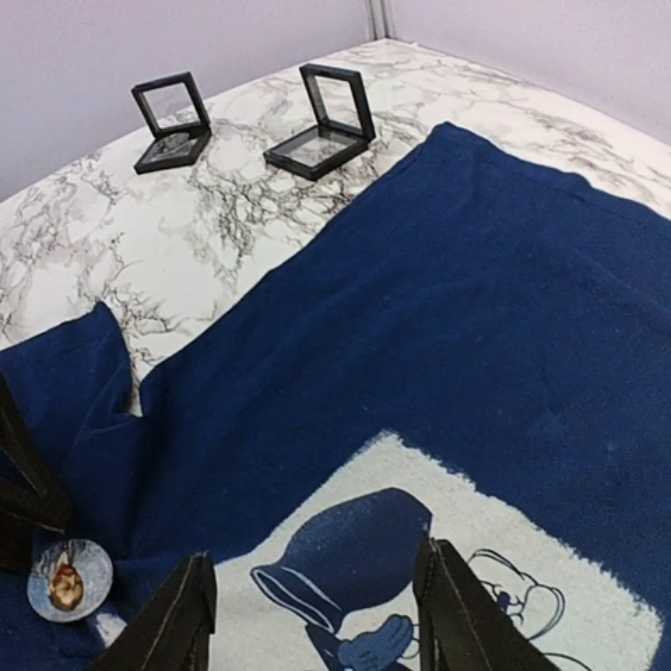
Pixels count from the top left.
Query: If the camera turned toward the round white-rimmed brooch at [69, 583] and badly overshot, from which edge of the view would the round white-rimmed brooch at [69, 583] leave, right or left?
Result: right
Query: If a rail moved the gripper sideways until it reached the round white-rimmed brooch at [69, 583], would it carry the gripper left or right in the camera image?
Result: left
